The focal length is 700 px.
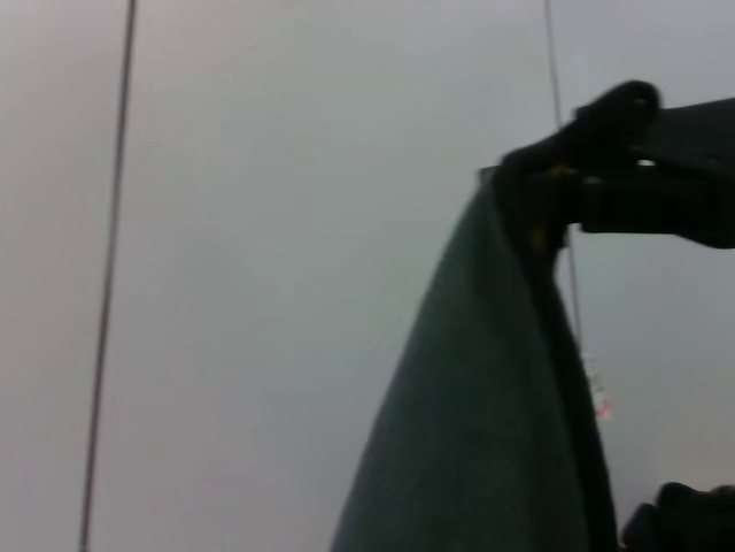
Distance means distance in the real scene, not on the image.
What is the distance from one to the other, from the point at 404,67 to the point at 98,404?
1.157 ft

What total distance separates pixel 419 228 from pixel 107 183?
231mm

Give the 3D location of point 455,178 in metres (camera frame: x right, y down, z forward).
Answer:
(0.078, -0.082, 0.570)

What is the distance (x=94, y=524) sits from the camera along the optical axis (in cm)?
43.7

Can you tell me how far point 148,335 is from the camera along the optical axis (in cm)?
47.1

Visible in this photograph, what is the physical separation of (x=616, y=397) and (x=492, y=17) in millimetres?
368

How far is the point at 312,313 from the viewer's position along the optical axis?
0.502 metres

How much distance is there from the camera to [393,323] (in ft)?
1.696

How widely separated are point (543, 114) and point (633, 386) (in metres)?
0.263

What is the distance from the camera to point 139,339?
1.541 ft

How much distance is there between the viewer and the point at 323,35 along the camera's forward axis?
0.559 m

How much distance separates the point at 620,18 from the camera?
2.376ft

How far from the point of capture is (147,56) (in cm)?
51.2

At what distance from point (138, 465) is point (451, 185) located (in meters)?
0.313

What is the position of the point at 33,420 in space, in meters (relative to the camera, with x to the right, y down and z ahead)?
(-0.206, 0.089, 0.448)

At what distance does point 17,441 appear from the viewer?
0.443 m

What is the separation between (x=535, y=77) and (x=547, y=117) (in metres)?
0.044

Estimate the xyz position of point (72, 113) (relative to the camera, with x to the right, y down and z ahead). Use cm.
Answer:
(-20.4, -11.8, 50.2)

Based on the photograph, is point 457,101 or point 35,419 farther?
point 457,101

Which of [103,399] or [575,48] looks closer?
[103,399]

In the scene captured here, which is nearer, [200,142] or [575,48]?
[200,142]
